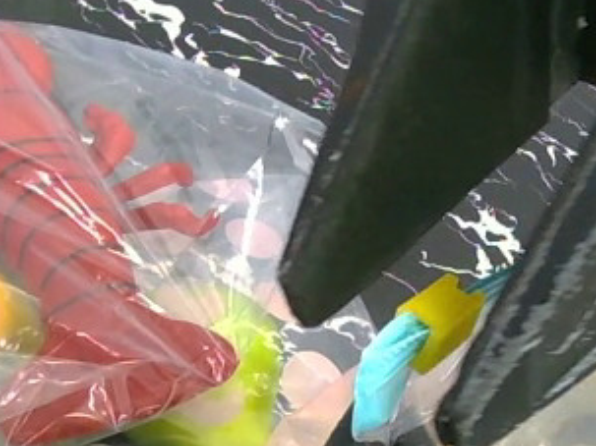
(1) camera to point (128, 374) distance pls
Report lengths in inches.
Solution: The distance between the lens and point (128, 374) is 9.6 inches.
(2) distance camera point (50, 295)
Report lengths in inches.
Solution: Relative to the camera, point (50, 295) sits at a depth of 10.2 inches.
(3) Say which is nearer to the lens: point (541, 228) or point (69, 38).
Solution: Between point (69, 38) and point (541, 228), the nearer to the camera turns out to be point (541, 228).
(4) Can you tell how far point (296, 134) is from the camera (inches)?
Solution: In camera coordinates, point (296, 134) has a depth of 14.8 inches.
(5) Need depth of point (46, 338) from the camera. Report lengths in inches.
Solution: In camera coordinates, point (46, 338) has a depth of 9.9 inches.
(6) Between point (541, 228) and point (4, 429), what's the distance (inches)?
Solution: From point (541, 228) to point (4, 429) it is 7.1 inches.
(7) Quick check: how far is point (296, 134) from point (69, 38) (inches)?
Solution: The 3D distance between point (296, 134) and point (69, 38) comes to 4.2 inches.
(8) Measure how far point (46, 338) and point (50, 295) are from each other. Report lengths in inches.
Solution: distance from point (46, 338) to point (50, 295) is roughly 0.6 inches
